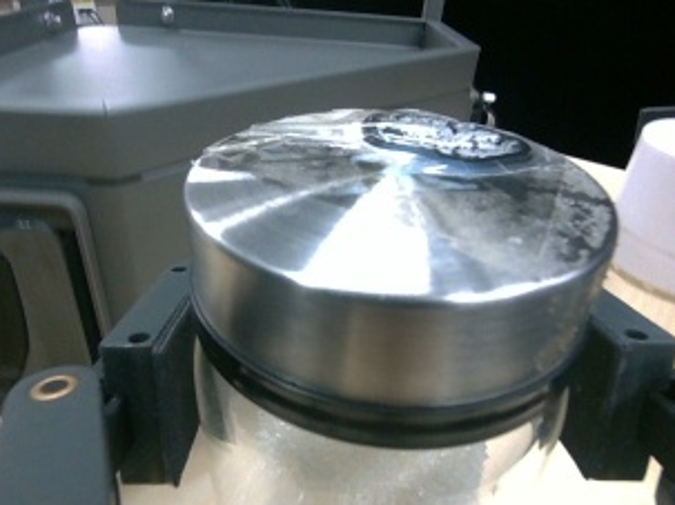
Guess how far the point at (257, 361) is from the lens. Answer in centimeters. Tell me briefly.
From the lens, the point at (257, 361) is about 6cm away.

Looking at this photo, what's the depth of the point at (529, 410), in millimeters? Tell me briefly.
The distance between the lens and the point at (529, 410) is 67mm.

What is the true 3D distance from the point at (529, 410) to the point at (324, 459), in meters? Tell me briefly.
Straight-line distance, the point at (529, 410) to the point at (324, 459): 0.03m.

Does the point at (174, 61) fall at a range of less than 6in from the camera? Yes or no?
No

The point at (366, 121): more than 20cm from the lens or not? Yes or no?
No

